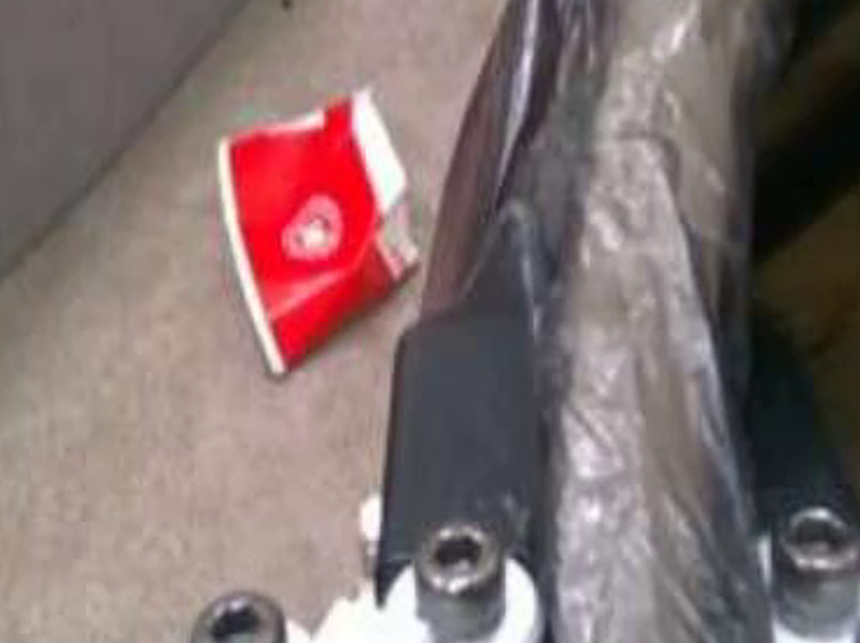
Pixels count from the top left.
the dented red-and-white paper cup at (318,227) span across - 106 mm
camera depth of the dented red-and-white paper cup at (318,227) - 689 mm
